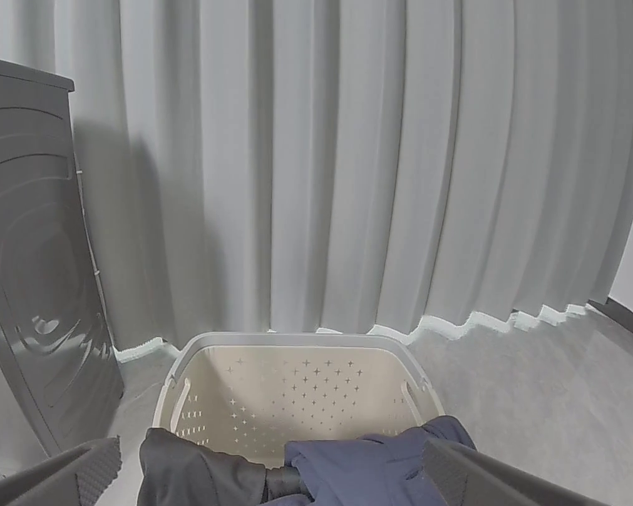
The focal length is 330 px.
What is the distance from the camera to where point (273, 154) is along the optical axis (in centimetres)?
92.8

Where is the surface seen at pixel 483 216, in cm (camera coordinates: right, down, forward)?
(59.0, -13.2, 110.7)

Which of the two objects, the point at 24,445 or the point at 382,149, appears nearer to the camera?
the point at 24,445

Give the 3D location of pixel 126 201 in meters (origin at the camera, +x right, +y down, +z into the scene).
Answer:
(-0.542, -0.157, 0.836)

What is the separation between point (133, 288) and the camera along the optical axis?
2.958ft

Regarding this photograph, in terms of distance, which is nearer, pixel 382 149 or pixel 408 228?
pixel 382 149

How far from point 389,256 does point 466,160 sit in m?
0.425

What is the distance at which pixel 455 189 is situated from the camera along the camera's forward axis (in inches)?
43.74

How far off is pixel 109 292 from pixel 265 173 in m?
0.596

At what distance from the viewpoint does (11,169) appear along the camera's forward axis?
37.3cm

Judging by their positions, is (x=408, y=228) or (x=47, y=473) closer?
(x=47, y=473)

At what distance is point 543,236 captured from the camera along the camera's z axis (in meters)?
1.230

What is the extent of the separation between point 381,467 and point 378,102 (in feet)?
2.904

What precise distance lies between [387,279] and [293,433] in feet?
2.174

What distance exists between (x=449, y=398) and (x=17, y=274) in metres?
1.094

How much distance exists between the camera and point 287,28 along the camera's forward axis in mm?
795

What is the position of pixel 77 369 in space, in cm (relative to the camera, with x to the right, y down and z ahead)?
(-49.7, 24.4, 54.2)

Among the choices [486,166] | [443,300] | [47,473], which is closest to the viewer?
[47,473]

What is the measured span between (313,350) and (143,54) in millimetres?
833

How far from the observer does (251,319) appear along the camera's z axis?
3.345 feet

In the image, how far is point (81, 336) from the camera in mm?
585

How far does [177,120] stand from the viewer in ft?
2.601

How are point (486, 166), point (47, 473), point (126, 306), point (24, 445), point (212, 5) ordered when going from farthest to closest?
point (486, 166)
point (126, 306)
point (212, 5)
point (24, 445)
point (47, 473)
